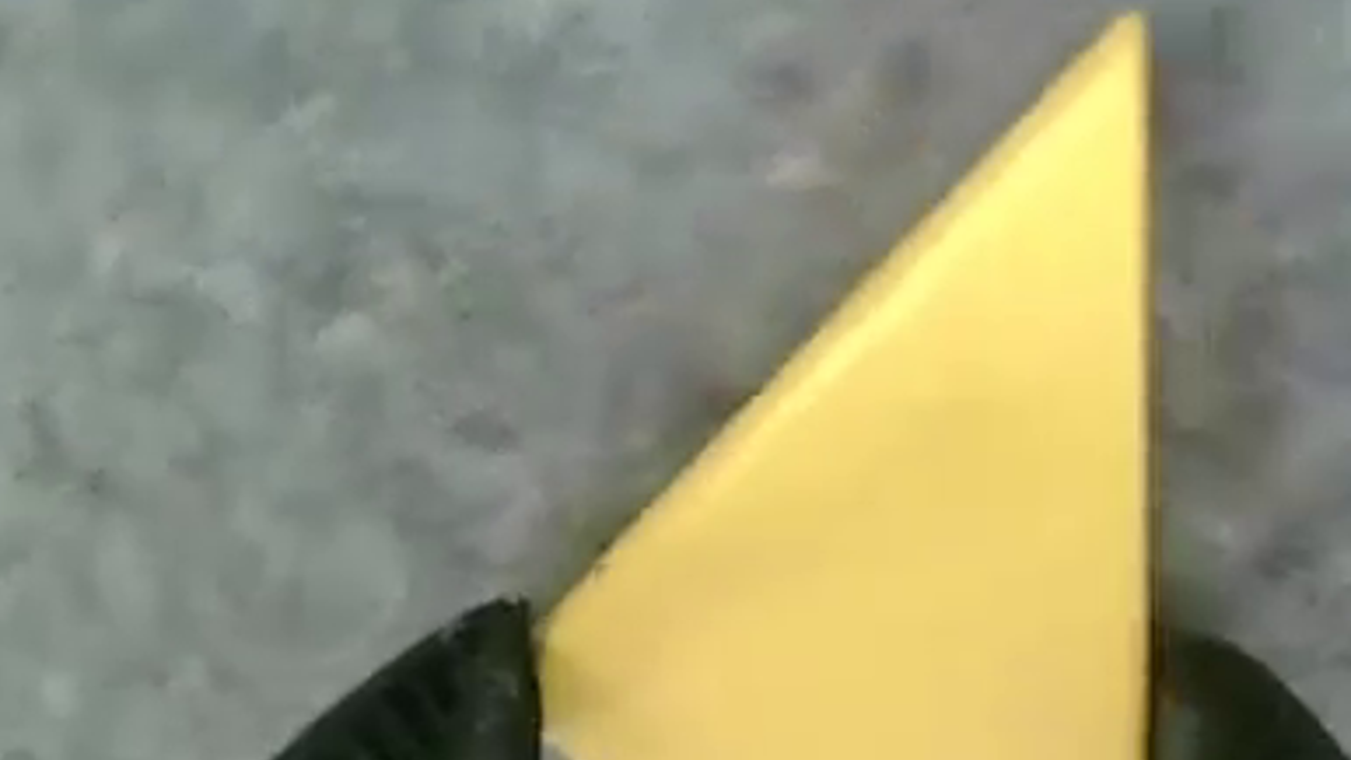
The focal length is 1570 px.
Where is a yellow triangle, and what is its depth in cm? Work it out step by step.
Location: (852, 667)
Edge pixels: (600, 567), (1146, 567)
Size in the image = 1146 - 600 = 546 px
Physical size: about 3.6 cm
Distance = focal length * physical size / size in the image = 1570 * 3.6 / 546 = 10.4 cm
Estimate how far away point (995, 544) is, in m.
0.099
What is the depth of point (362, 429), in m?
0.108
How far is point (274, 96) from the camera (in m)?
0.097
